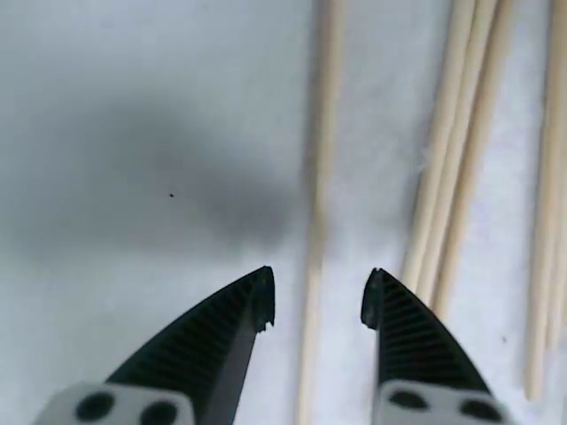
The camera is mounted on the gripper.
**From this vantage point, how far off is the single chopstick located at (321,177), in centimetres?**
14.9 cm

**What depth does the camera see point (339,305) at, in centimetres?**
16.4 cm

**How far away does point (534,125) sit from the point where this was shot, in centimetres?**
15.4 cm

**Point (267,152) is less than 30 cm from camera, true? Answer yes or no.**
Yes

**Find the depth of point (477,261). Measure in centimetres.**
16.6 cm

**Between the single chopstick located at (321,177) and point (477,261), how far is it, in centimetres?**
7.6 cm

